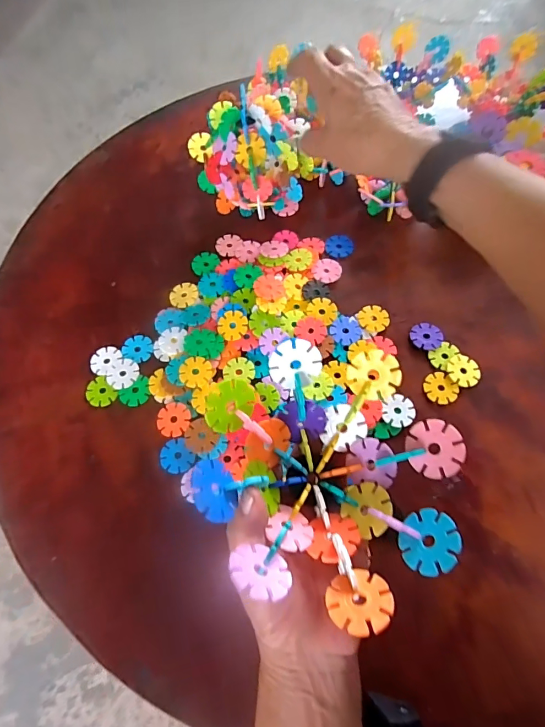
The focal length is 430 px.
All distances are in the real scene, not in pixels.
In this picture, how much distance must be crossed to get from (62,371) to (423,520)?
364 millimetres

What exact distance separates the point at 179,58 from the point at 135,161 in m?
1.25

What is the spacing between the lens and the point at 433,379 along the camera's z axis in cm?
41.0

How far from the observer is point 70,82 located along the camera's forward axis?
1420mm

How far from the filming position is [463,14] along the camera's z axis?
145.4cm

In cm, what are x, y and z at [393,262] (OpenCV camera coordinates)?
(13.7, -11.4, 48.1)

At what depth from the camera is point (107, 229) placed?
1.663ft

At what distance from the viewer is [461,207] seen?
286mm

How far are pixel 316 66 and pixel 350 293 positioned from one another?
0.688 ft

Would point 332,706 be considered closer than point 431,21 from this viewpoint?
Yes

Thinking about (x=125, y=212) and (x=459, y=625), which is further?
(x=125, y=212)

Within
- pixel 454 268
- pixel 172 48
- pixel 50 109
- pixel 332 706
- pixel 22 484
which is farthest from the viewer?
pixel 172 48

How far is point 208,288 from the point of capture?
46.2 centimetres

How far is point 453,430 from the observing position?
241 millimetres

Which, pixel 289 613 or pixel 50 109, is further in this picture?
pixel 50 109

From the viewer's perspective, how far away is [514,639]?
1.023 ft

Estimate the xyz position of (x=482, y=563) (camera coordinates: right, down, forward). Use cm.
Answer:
(16.5, 15.7, 33.5)

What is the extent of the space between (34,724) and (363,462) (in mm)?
876

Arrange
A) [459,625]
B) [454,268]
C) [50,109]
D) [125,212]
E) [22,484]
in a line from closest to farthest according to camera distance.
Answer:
1. [459,625]
2. [22,484]
3. [454,268]
4. [125,212]
5. [50,109]

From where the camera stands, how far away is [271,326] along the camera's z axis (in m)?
0.44

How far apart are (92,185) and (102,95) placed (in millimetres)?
1147

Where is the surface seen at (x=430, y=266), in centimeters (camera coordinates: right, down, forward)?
(17.4, -10.7, 47.2)
